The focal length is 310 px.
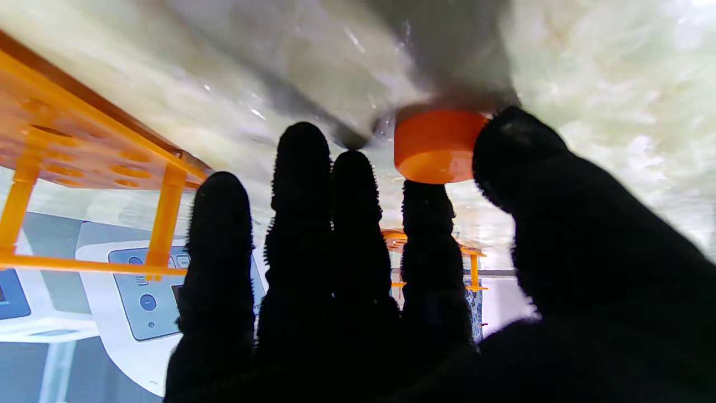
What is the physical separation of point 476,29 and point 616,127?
6.9 cm

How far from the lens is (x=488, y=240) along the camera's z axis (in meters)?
0.344

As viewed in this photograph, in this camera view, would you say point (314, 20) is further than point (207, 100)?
No

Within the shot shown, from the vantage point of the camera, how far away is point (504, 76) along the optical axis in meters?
0.078

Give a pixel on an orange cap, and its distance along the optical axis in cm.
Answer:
(436, 147), 9.0 cm

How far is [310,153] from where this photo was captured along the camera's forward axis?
0.092 meters

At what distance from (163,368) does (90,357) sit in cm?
11.8

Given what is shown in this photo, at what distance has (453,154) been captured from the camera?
0.091 meters

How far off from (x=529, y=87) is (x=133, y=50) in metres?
0.102

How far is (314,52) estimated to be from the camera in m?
0.074

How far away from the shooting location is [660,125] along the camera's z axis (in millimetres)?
95

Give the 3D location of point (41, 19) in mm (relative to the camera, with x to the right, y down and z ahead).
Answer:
(-71, -41, 67)

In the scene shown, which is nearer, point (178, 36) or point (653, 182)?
point (178, 36)

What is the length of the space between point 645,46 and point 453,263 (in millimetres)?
82

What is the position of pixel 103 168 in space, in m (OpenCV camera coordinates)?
(-0.117, -0.016, 0.140)

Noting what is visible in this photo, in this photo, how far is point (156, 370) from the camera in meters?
0.530

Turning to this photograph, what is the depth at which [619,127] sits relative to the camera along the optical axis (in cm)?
9.8

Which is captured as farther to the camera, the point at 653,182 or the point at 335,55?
the point at 653,182
